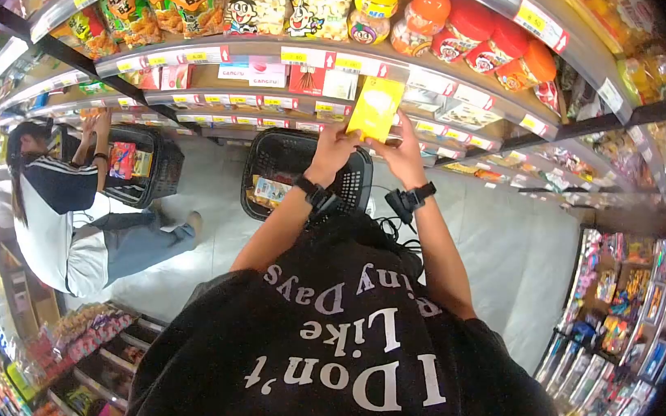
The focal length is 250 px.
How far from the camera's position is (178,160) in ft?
4.338

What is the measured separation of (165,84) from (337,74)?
49.0 centimetres

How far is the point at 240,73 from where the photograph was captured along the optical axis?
1.795ft

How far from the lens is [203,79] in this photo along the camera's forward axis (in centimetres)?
56.3

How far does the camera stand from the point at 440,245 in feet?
1.326

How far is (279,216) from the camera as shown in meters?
0.389

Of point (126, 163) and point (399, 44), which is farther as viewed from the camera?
point (126, 163)

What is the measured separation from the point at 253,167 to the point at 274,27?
29.74 inches

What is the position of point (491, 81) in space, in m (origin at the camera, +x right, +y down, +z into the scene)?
(0.332, -0.259, 0.393)

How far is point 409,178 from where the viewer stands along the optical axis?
439mm

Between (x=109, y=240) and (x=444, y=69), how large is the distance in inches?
48.19

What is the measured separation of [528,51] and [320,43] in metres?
0.372

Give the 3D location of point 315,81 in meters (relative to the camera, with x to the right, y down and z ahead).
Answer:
(-0.040, -0.310, 0.559)

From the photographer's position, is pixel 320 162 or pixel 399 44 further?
pixel 320 162

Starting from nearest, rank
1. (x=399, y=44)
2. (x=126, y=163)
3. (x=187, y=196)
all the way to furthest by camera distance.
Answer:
1. (x=399, y=44)
2. (x=126, y=163)
3. (x=187, y=196)

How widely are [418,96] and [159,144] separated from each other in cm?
118.6

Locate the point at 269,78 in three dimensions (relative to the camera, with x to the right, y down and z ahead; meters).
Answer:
(-0.156, -0.325, 0.557)

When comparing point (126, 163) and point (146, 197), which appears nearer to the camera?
point (126, 163)

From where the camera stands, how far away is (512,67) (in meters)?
0.334

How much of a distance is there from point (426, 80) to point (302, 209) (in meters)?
0.330

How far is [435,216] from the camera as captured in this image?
420mm

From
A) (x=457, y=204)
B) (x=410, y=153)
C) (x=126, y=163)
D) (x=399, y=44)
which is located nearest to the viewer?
(x=399, y=44)

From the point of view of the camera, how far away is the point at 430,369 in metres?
0.184
